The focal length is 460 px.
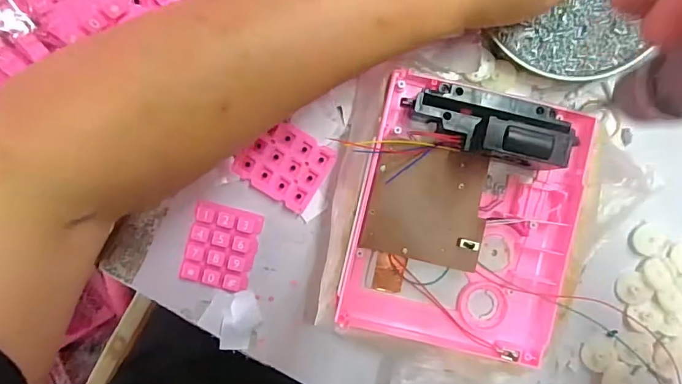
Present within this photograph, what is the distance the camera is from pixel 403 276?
11.62 inches

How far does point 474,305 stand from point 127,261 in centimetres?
24.6

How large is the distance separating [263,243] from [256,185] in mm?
43

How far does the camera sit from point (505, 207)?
11.64 inches

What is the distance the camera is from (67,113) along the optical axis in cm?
18.0

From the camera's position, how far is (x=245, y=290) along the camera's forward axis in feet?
1.085

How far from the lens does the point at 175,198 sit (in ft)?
1.080

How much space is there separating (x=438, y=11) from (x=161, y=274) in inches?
10.11

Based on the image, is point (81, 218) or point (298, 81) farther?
point (298, 81)

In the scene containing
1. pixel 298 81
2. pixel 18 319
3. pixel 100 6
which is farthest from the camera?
pixel 100 6

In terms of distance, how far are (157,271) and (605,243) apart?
0.325 metres

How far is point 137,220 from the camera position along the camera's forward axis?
33.0 cm

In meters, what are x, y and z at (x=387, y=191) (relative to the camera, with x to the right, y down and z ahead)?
(0.029, -0.001, 0.288)

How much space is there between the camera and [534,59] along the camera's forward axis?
12.37 inches

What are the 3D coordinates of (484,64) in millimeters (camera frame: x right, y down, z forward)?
(99, -88, 314)

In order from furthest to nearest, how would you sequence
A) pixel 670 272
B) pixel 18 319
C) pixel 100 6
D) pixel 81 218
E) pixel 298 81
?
1. pixel 670 272
2. pixel 100 6
3. pixel 298 81
4. pixel 81 218
5. pixel 18 319

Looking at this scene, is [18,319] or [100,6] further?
[100,6]

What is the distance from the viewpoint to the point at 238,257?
324 millimetres

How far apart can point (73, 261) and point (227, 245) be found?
13.5 centimetres

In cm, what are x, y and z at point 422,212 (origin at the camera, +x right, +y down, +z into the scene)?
(5.2, 1.3, 28.9)

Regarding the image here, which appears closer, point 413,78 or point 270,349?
point 413,78

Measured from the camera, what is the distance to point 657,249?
1.060ft

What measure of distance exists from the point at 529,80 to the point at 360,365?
0.777ft
